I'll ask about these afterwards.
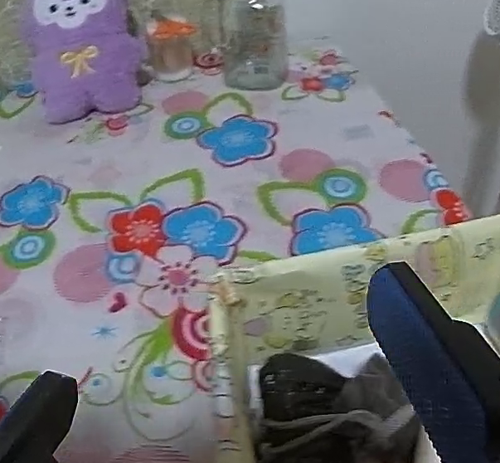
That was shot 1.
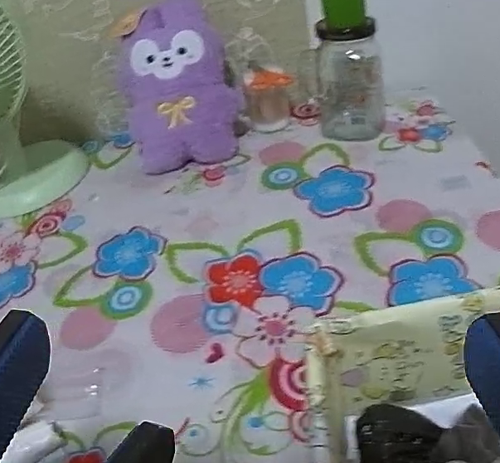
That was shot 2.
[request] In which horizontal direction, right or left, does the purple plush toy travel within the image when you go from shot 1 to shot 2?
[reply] right
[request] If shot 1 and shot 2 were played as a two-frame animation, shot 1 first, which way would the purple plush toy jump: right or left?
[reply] right
